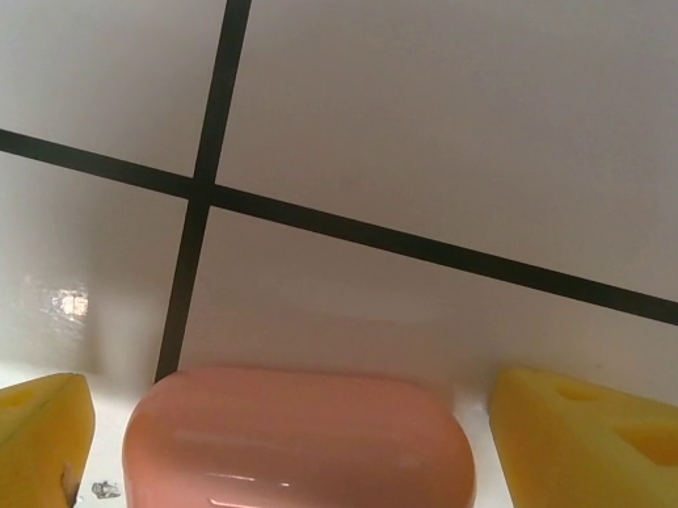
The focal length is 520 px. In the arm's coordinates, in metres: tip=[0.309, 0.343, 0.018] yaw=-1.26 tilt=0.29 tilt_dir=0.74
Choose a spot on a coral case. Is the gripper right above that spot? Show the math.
Coral case: at (299, 465)
Spot straight below the gripper: (290, 398)
Gap right in the picture ≈ 0.003 m
Gap up in the picture ≈ -0.004 m
Picture right, in the arm's axes = (cos(yaw), sin(yaw)) = (cos(-1.26), sin(-1.26)) = (0.306, -0.952)
Picture up, in the arm's axes = (-sin(yaw), cos(yaw)) = (0.952, 0.306)
Move = gap right × picture right + gap up × picture up = 0.003 × (0.306, -0.952) + (-0.004) × (0.952, 0.306) = (-0.003, -0.004) m
Goal = tip + move = (0.309, 0.343) + (-0.003, -0.004) = (0.306, 0.339) m
Length of the move = √((-0.003)² + (-0.004)²) = 0.005 m
Lined up (within 0.02 m)? 0.005 < 0.02, so yes
